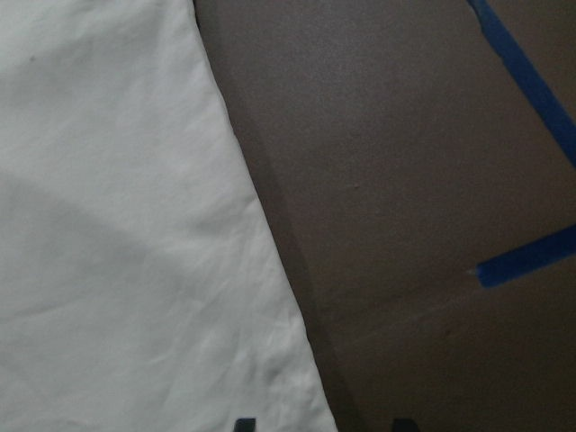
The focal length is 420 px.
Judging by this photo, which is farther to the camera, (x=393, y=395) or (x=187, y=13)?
(x=187, y=13)

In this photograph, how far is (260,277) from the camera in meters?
0.176

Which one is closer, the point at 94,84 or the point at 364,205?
the point at 364,205

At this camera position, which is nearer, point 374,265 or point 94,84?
point 374,265

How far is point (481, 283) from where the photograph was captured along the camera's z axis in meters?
0.160

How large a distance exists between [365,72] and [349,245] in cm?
8.5

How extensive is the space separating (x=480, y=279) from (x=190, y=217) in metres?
0.126

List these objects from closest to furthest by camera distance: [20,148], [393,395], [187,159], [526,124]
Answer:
[393,395] < [526,124] < [187,159] < [20,148]

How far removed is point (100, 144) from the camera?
21.7 centimetres

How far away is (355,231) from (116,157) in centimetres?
12.6

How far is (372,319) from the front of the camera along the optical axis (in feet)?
0.540

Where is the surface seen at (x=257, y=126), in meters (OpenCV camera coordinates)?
(-0.015, -0.043, 0.203)

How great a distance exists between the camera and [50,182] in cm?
21.6

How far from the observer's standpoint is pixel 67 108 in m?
0.228

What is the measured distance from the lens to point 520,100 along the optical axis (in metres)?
0.179

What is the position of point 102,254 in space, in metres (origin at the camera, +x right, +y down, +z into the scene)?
(-0.089, 0.019, 0.197)

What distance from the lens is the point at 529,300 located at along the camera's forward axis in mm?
155

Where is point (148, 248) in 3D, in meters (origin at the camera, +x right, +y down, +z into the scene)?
(-0.065, 0.016, 0.193)

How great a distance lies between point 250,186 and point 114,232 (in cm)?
7.0

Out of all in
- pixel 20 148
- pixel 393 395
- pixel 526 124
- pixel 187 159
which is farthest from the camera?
pixel 20 148

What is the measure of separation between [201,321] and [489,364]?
4.47 inches

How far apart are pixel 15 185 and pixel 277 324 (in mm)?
161

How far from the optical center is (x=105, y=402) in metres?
0.176
